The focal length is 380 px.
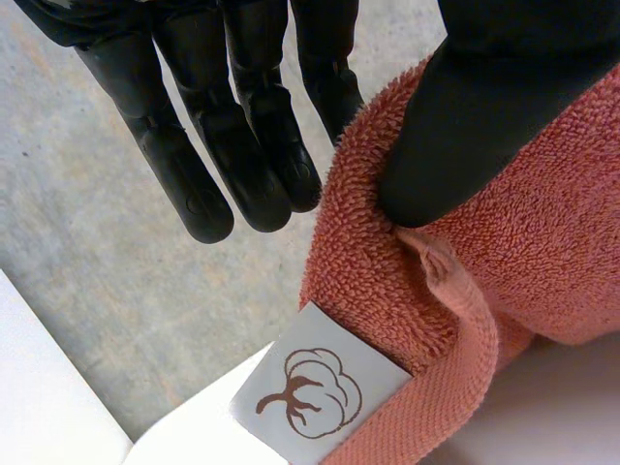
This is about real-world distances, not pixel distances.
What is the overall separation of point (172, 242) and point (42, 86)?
311 mm

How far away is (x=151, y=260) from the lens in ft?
2.038

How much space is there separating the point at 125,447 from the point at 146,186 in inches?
16.08

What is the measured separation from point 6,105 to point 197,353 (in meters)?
0.488

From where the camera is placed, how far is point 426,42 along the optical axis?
68.9cm

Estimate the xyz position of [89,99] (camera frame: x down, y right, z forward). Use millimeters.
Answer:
(-216, -351, 597)

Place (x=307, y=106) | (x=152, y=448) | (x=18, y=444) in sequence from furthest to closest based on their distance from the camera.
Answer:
1. (x=307, y=106)
2. (x=152, y=448)
3. (x=18, y=444)

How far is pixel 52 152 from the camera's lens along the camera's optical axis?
23.28 inches

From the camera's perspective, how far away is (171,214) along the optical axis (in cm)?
62.4

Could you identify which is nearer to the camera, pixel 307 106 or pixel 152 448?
pixel 152 448

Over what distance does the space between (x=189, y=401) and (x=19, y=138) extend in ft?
1.622

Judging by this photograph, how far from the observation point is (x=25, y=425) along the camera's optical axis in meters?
0.445

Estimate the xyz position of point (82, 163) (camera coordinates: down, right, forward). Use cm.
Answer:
(-11.5, -36.2, 59.9)

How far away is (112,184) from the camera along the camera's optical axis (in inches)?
23.91

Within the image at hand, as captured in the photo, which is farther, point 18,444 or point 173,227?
point 173,227

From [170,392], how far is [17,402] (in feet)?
0.726

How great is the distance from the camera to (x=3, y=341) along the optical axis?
0.493 meters

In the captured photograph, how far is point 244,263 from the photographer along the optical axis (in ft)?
2.119

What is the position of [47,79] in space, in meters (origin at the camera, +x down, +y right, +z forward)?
(-0.243, -0.409, 0.586)

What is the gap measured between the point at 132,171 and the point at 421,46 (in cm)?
55.3

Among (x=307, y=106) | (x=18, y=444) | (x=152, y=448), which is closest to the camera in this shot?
(x=18, y=444)

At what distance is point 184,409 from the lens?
0.600 metres
